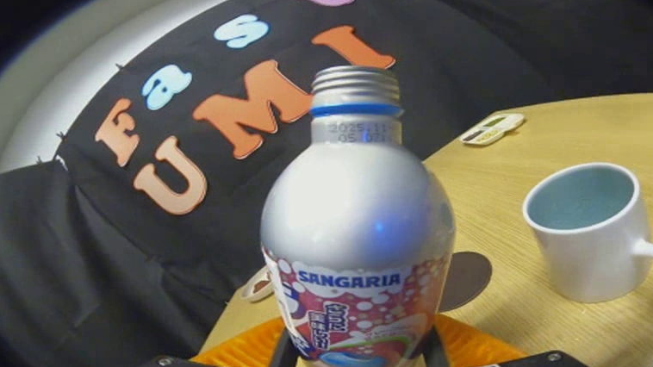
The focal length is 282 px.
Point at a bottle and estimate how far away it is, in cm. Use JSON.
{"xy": [357, 240], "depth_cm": 7.4}
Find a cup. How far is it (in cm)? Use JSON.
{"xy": [589, 232], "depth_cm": 9.2}
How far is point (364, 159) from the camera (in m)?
0.081
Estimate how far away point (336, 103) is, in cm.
7.8
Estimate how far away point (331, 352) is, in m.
0.093
